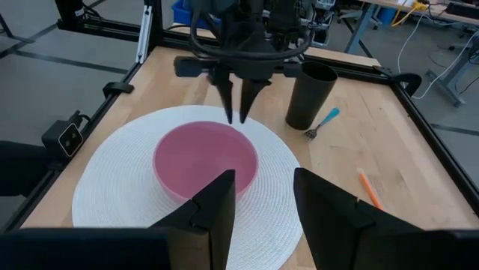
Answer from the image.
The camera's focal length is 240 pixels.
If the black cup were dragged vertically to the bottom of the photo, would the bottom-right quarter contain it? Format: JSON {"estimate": "yes"}
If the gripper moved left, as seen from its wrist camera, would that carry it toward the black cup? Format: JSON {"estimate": "no"}
